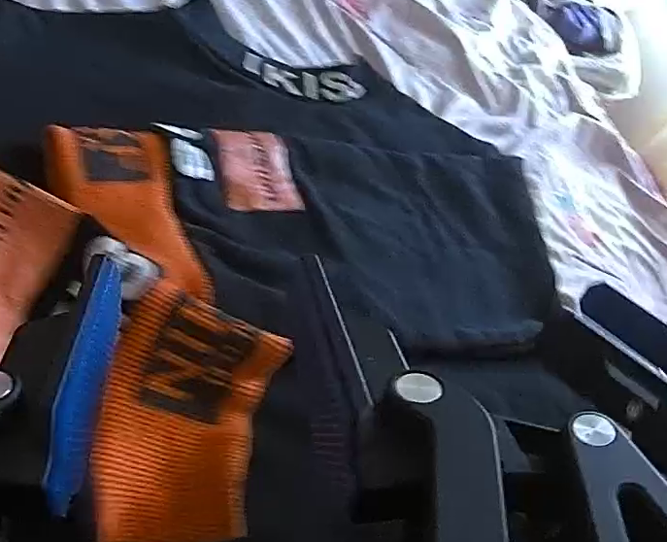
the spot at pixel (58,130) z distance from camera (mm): 214
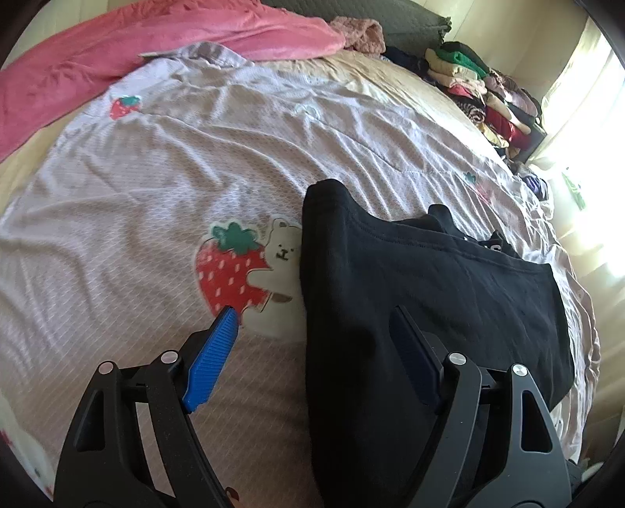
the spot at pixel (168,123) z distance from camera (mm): 204
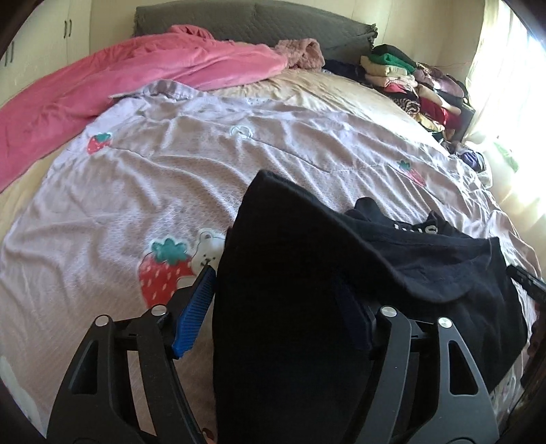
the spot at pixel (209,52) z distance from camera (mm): 520
